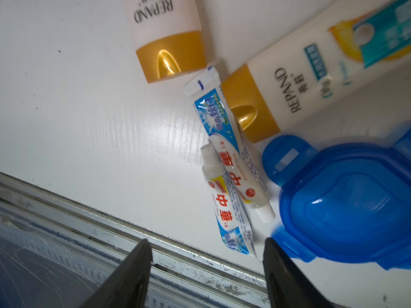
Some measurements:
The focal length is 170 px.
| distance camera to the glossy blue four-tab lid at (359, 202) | 0.117 meters. |
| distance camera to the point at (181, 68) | 0.102 meters. |
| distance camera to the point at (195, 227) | 0.169 meters. |
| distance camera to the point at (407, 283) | 0.137 meters. |
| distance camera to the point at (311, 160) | 0.115 meters. |
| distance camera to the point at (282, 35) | 0.099 meters. |
